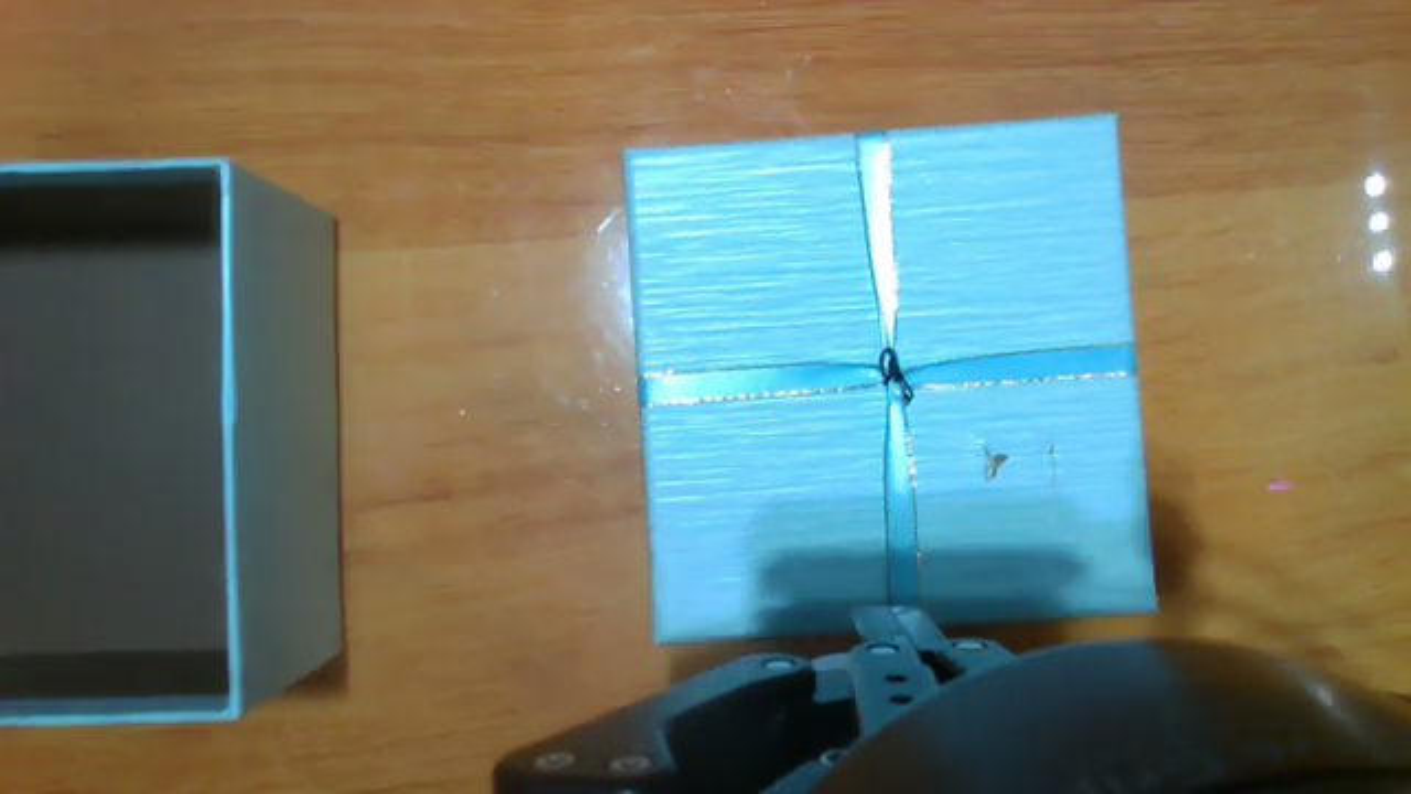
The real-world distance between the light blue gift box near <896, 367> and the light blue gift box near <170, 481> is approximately 22.2 centimetres.
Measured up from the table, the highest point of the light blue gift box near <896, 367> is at 3.5 centimetres.
